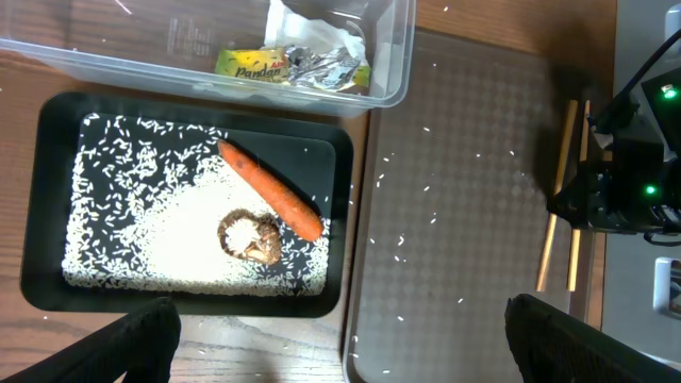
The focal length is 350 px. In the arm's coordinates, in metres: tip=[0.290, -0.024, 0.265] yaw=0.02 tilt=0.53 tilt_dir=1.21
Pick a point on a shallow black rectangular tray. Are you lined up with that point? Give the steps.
Shallow black rectangular tray: pixel (50, 294)
Where the gripper would land: (286, 231)
Offset right in the image ≈ -0.215 m
Offset up in the image ≈ -0.057 m
Image right, in the arm's axes = (cos(yaw), sin(yaw)) = (cos(0.02), sin(0.02)) = (1.000, 0.020)
Image up, in the arm's axes = (-sin(yaw), cos(yaw)) = (-0.020, 1.000)
Move = offset right × image right + offset up × image up = -0.215 × (1.000, 0.020) + (-0.057) × (-0.020, 1.000) = (-0.214, -0.061) m
Target = tip + move = (0.290, -0.024) + (-0.214, -0.061) = (0.076, -0.085) m
Length of the move = √((-0.214)² + (-0.061)²) = 0.223 m
Lined up (within 0.02 m)? 0.223 ≥ 0.02, so no
